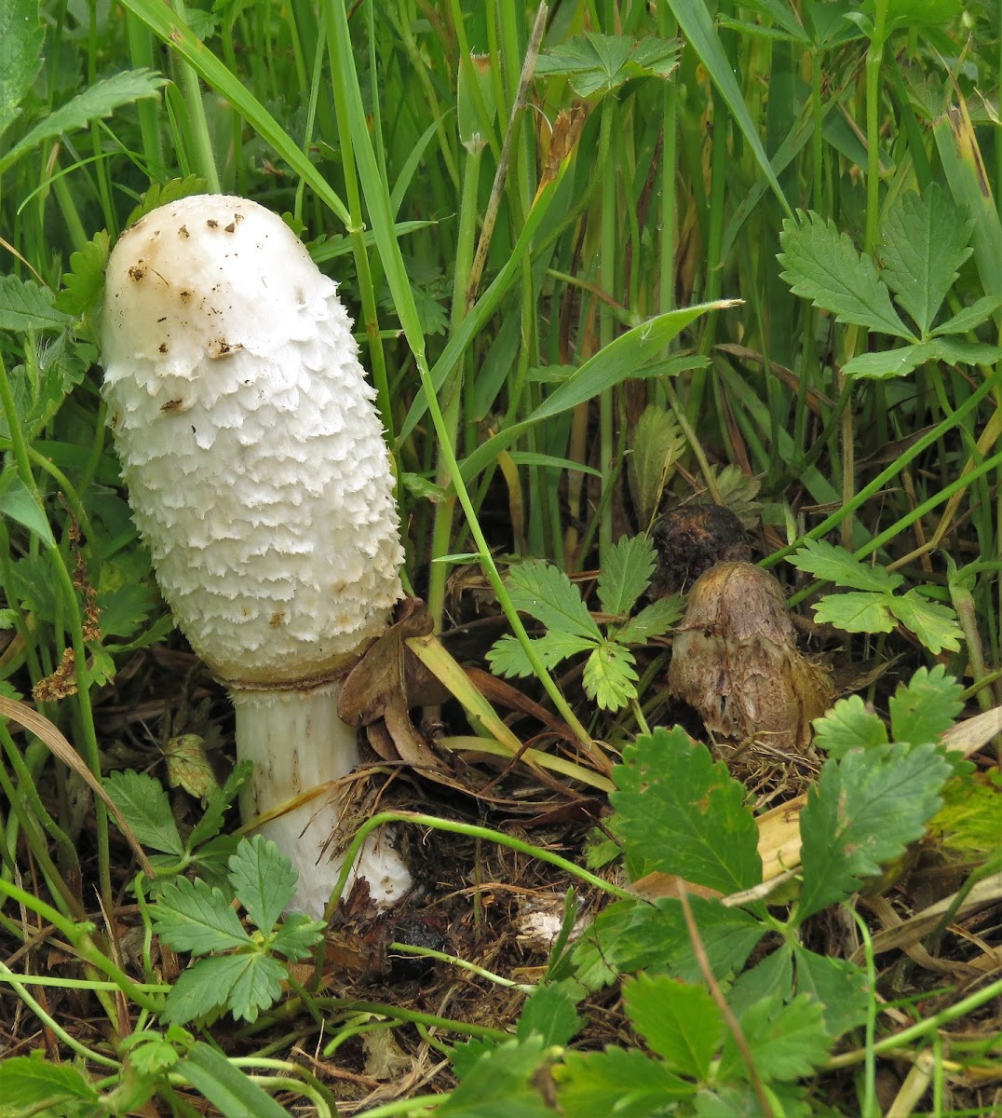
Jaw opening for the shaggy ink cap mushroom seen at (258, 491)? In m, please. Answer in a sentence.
Edge to edge, the shaggy ink cap mushroom seen at (258, 491) spans 0.06 m.
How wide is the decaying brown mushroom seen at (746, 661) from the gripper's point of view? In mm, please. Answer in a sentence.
From the image, the width of the decaying brown mushroom seen at (746, 661) is estimated at 31 mm.
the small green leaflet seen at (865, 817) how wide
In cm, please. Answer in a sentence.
The real width of the small green leaflet seen at (865, 817) is roughly 2 cm.
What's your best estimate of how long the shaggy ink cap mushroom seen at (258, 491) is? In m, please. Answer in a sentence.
The estimate for the length of the shaggy ink cap mushroom seen at (258, 491) is 0.16 m.
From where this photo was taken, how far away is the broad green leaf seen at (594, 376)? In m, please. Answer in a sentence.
The distance between the lens and the broad green leaf seen at (594, 376) is 0.38 m.
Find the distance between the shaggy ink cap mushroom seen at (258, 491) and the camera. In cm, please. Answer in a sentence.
From the lens, the shaggy ink cap mushroom seen at (258, 491) is about 37 cm away.
